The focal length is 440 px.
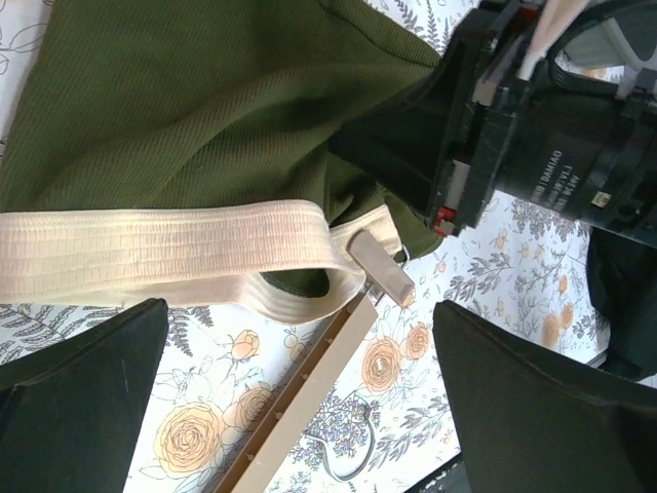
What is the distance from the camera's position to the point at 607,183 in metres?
0.178

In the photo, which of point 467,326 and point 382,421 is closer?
point 467,326

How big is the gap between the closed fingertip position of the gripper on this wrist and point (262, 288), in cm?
10.3

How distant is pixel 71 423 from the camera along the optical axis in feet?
0.285

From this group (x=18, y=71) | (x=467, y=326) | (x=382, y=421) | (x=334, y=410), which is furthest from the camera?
(x=382, y=421)

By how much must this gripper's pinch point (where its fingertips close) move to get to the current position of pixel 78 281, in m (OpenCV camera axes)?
(-0.098, -0.006, 0.036)

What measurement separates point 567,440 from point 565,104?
14.8 centimetres

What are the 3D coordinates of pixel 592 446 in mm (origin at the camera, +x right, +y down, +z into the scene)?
(40, 31, 69)

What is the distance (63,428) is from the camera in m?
0.083

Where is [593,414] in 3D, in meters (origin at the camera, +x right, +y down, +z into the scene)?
(0.040, 0.026, 0.068)

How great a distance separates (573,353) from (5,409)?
1.891 ft

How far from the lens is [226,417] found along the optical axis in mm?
247

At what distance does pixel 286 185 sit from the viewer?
0.793ft

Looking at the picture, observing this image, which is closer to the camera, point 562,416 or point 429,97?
point 562,416

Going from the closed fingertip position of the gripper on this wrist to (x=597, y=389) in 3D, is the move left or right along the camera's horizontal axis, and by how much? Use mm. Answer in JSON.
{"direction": "right", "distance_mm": 56}

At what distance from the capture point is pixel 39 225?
0.579ft

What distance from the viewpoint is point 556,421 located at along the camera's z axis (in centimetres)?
7.8

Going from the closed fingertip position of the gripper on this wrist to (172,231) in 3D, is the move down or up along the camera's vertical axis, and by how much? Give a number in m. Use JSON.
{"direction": "up", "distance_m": 0.028}

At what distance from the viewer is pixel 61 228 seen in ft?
0.591

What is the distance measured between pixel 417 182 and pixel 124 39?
163 millimetres

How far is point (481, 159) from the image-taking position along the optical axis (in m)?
0.187

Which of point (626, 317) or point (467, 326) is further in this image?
point (626, 317)

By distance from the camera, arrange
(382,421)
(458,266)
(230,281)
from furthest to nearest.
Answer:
(458,266) → (382,421) → (230,281)

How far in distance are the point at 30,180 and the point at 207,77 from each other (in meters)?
0.103

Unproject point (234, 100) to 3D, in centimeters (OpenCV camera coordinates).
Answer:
(-4.7, -7.3, 21.9)

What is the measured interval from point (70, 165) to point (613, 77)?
2.092 feet

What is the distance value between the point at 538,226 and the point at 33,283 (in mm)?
449
